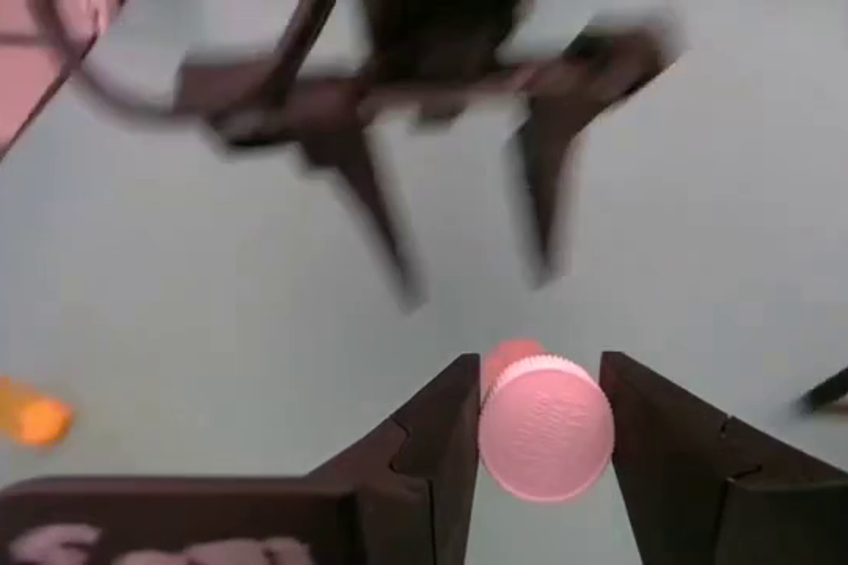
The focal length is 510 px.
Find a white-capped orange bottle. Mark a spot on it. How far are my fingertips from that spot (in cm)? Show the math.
Where the fingertips would meet: at (538, 371), depth ≈ 10.9 cm
White-capped orange bottle: at (27, 416), depth ≈ 24.3 cm
Ahead = object depth - fingertip depth = 24.3 - 10.9 = 13.4 cm
Right of the fingertips ≈ -23.4 cm
Down from the fingertips ≈ 4.5 cm
Total distance = √(ahead² + right² + down²) = √(13.4² + (-23.4)² + 4.5²) = 27.3 cm
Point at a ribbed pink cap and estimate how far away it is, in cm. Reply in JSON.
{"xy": [547, 415], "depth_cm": 9.2}
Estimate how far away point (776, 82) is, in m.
0.415
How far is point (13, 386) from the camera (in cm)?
23.4
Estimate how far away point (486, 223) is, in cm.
33.5
